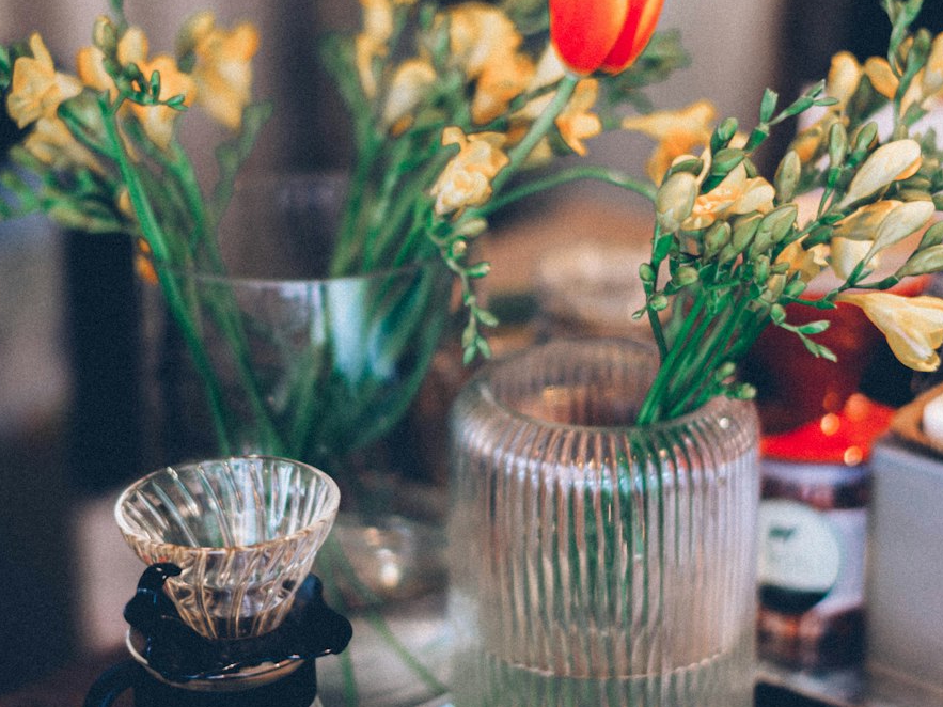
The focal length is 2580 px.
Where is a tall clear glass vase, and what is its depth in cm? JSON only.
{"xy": [327, 420], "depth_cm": 122.4}
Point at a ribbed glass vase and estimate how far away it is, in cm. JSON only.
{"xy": [598, 585], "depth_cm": 114.4}
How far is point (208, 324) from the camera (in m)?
1.225
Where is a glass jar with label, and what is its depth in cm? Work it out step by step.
Position in the image: (818, 537)
Edge pixels: (802, 665), (831, 412)
Apparent size = √((831 − 802)² + (665 − 412)²) = 255 px
Actual size ≈ 12.2 cm
Distance = focal length × actual size ÷ apparent size = 2580 × 12.2 ÷ 255 = 123.4 cm
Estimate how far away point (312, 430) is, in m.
1.219
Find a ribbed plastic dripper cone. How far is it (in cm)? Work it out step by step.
Position in the image: (231, 537)
Edge pixels: (126, 538), (329, 532)
Apparent size = √((329 − 126)² + (538 − 532)²) = 203 px
Actual size ≈ 8.7 cm
Distance = focal length × actual size ÷ apparent size = 2580 × 8.7 ÷ 203 = 110.6 cm
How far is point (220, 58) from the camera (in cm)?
125.0
